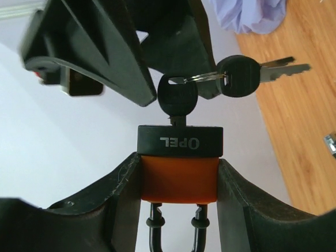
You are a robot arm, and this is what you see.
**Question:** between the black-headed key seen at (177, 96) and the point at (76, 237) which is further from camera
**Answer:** black-headed key seen at (177, 96)

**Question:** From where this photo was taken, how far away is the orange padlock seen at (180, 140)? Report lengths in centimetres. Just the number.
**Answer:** 13

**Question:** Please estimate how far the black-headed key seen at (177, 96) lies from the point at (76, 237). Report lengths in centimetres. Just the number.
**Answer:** 9

